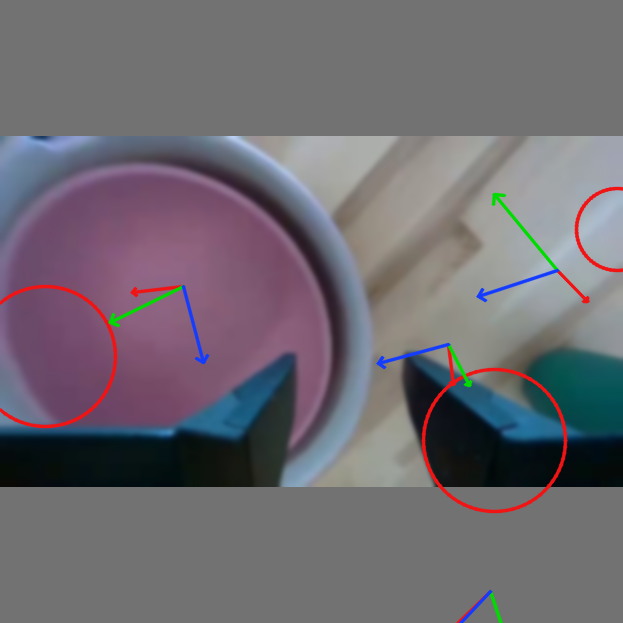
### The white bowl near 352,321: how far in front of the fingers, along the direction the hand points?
That'd be 0.9in.

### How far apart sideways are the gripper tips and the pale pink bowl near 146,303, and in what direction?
It's 4.0in left.

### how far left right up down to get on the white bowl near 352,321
Translate 0.2in right and 0.3in up.

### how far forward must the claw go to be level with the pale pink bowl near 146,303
Roughly 2.6in.

